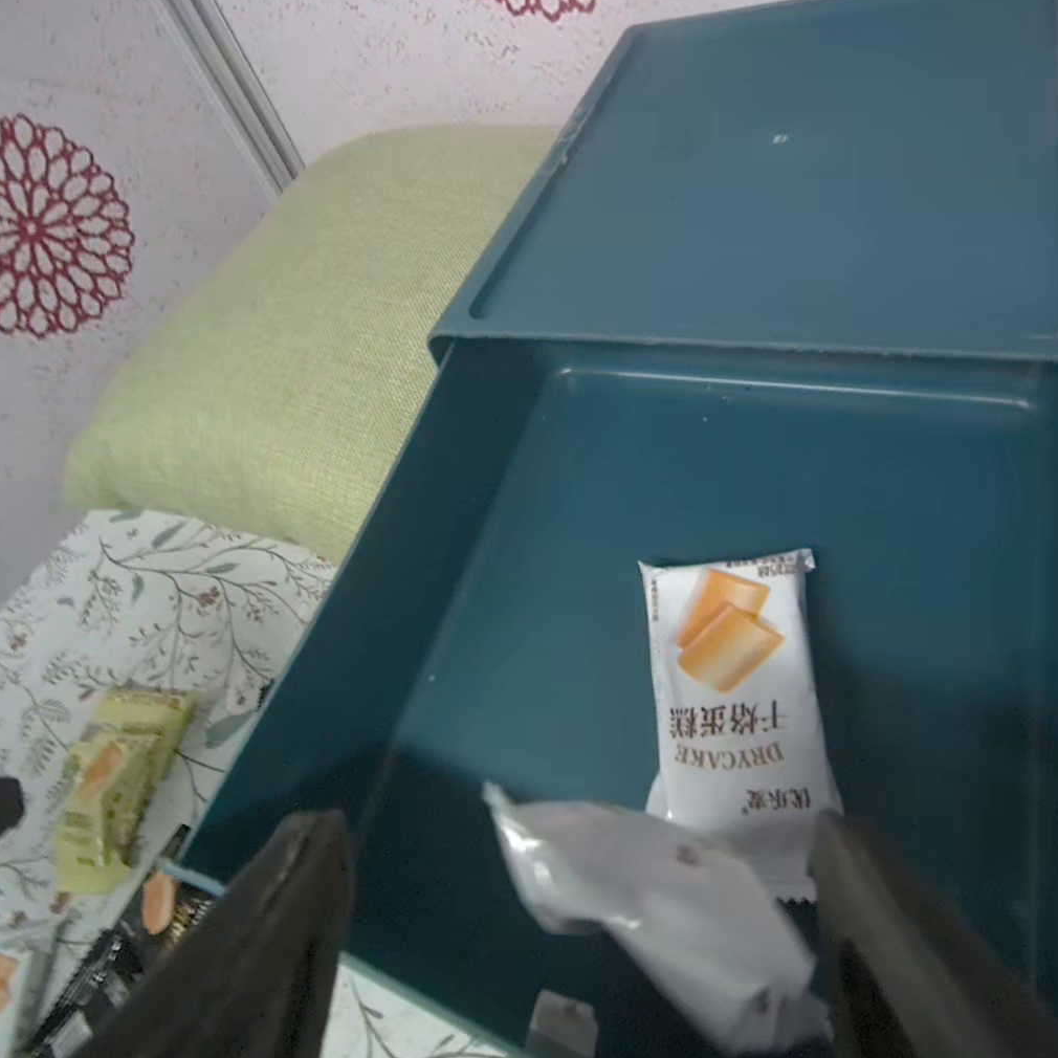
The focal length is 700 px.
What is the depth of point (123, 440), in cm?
47.5
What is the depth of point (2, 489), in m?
0.62
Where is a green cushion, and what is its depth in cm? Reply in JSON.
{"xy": [252, 417], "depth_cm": 40.7}
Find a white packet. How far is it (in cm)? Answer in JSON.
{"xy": [742, 784], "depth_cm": 17.5}
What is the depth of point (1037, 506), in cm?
20.0
